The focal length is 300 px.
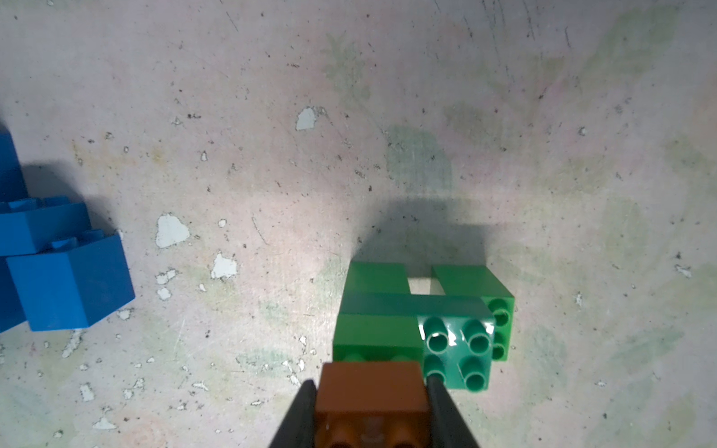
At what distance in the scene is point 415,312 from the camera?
0.127m

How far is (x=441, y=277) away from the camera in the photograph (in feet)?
0.537

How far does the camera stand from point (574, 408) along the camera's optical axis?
0.627ft

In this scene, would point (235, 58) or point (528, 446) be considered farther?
point (528, 446)

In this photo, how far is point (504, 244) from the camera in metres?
0.171

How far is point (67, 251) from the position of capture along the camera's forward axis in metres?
0.154

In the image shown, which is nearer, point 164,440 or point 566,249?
point 566,249

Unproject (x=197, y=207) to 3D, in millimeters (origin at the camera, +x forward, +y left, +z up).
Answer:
(176, 92, 9)

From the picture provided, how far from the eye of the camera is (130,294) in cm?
18.7

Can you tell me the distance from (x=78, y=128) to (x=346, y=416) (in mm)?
202

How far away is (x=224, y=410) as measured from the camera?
20.6 cm

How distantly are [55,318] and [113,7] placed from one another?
152 millimetres

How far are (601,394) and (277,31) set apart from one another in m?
0.272

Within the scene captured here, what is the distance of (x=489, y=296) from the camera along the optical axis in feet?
0.479

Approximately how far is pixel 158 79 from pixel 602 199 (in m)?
0.246

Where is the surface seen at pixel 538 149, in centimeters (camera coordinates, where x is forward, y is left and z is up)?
(15.9, -9.6, 3.7)

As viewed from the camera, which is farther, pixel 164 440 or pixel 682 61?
pixel 164 440

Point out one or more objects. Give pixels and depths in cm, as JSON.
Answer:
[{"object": "darker studded brick", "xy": [457, 350], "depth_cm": 13.0}, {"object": "translucent orange brick", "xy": [371, 401], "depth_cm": 7.6}]
